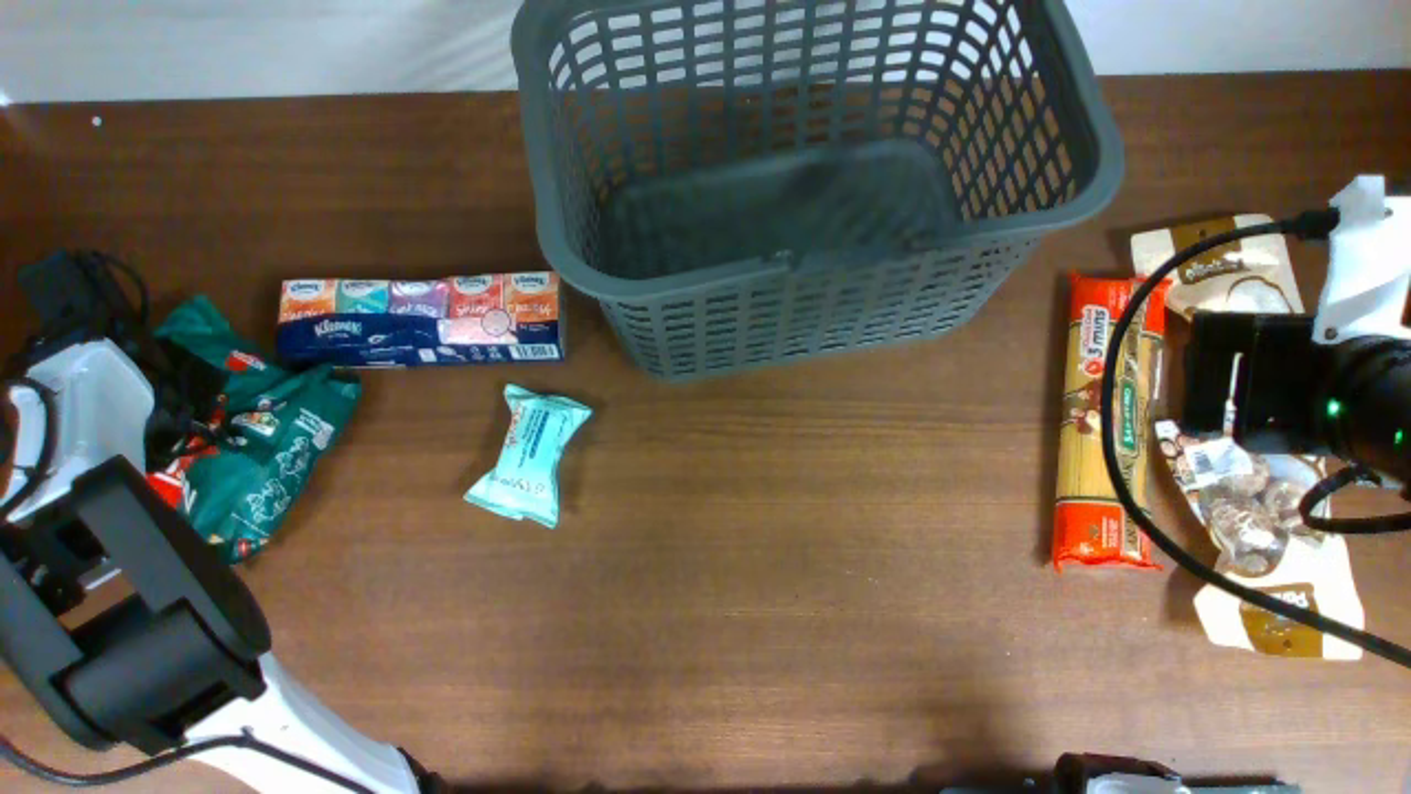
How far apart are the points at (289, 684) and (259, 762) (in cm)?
4.8
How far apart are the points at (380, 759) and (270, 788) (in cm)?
9.5
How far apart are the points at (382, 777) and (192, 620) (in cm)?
21.4
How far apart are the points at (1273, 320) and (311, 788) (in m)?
0.589
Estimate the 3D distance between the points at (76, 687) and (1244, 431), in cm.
58.4
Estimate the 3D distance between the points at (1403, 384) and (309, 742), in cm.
58.1
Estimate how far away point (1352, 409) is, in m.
0.430
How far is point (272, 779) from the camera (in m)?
0.580
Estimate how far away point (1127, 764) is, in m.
0.708
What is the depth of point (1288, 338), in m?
0.482
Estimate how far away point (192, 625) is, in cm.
49.9
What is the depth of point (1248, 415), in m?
0.493
